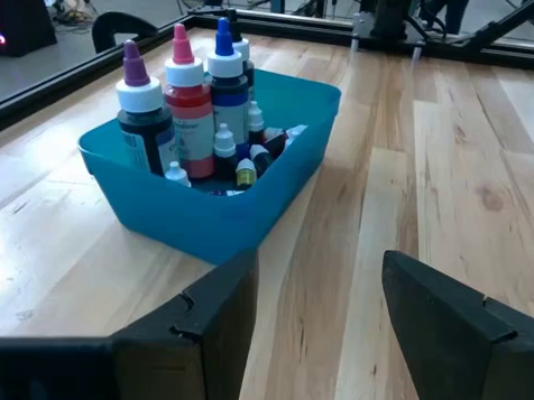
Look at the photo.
Q: How far does the TCP still need to travel forward to reach the level of the red-tipped bottle at [187, 94]? Give it in cm. Round it. Don't use digits.
A: Eighteen centimetres.
Q: Which way and how far, horizontally and vertically, to line the fingers up with the red-tipped bottle at [187, 94]? Give it in cm. Round it. Don't use digits.
A: Nine centimetres to the left; four centimetres up.
Q: Is the white cap at [226, 147] positioned to the left or right of the gripper in this frame?
A: Left.
Q: How far is the white cap at [226, 147] from me, looking through this camera? Give it in cm. Round it. Don't use digits.
A: Twenty-nine centimetres.
Q: What's the along-axis gap between the gripper tips and the teal box at [213, 225]? Give it in cm. Round it. Don't use digits.
A: Ten centimetres.
